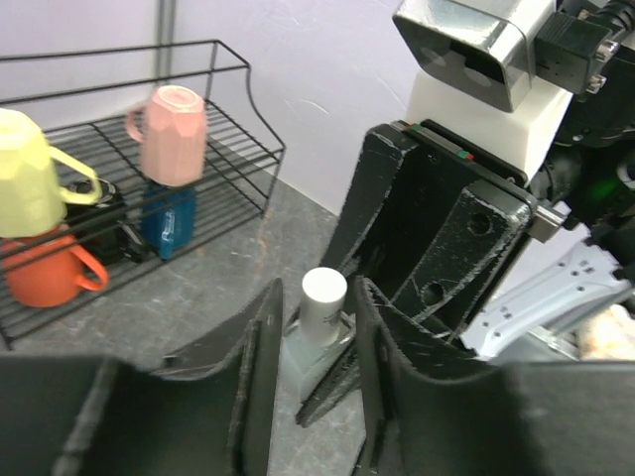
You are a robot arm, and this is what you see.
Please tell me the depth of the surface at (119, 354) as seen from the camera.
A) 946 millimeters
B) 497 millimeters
B

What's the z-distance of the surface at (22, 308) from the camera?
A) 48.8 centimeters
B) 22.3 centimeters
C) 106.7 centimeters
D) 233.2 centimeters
A

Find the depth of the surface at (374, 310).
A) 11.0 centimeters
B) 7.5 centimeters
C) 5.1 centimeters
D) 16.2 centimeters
A

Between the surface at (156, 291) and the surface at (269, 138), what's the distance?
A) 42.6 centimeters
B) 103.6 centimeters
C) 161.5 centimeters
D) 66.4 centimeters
A

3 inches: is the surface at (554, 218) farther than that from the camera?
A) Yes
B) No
A

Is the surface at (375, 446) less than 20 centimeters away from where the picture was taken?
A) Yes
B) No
A

